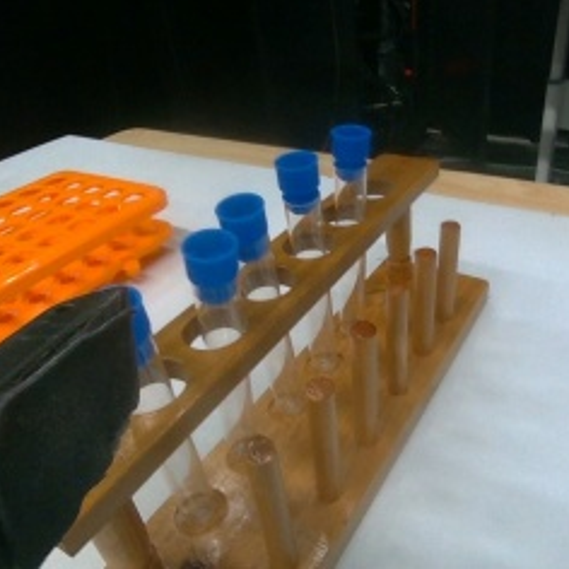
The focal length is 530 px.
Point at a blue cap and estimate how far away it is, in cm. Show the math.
Pixel: (239, 210)
Edges: (235, 196), (259, 257)
Span in pixels = sqrt((259 - 235)^2 + (257 - 196)^2) = 66 px
Real span: about 2.2 cm
Depth = focal length * real span / span in pixels = 530 * 2.2 / 66 = 17.7 cm
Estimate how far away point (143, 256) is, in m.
0.370
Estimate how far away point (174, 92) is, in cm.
167.5
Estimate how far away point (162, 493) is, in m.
0.225
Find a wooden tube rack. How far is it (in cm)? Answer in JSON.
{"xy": [210, 370], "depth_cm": 16.2}
